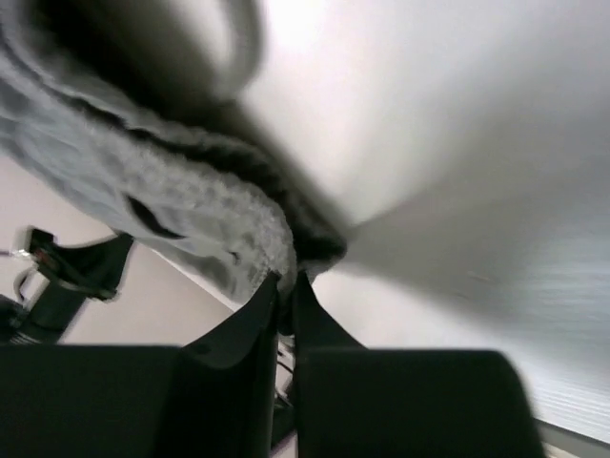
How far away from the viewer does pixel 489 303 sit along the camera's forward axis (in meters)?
0.113

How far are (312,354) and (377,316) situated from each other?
16.8 centimetres

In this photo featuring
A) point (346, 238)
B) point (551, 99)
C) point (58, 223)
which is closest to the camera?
point (551, 99)

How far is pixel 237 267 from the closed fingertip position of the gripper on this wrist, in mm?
62

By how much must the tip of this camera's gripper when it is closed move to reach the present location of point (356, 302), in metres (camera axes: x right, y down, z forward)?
(0.033, 0.019, 0.047)

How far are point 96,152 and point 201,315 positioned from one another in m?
0.759

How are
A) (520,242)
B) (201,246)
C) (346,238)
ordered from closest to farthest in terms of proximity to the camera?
(520,242), (346,238), (201,246)

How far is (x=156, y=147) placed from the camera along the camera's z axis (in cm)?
13.8

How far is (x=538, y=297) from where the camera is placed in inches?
3.74

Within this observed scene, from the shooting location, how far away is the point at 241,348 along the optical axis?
73 mm

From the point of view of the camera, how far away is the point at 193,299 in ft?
2.857

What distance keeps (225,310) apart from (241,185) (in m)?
0.806

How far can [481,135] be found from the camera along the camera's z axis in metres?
0.065

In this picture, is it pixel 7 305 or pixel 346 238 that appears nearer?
pixel 346 238

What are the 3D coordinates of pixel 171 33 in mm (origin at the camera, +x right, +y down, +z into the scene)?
(-35, -53, 97)

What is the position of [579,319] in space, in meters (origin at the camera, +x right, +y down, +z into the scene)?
(0.068, 0.021, 0.092)

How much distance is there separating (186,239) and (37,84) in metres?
0.093

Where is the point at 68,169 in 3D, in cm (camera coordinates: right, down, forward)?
(-15.1, -4.1, 23.5)

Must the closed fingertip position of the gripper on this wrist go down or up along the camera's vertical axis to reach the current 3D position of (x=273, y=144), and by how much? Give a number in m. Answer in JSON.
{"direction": "up", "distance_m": 0.043}

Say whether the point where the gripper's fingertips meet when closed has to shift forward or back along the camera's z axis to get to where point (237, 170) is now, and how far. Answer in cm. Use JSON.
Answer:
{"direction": "back", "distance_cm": 1.9}

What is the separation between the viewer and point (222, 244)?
0.182 meters

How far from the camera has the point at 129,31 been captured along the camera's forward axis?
110mm

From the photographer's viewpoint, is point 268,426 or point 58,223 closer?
point 268,426

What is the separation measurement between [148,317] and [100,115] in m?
0.778

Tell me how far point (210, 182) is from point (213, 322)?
2.624 ft

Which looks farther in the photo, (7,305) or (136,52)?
(7,305)

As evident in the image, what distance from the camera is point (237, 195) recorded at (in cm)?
13.2
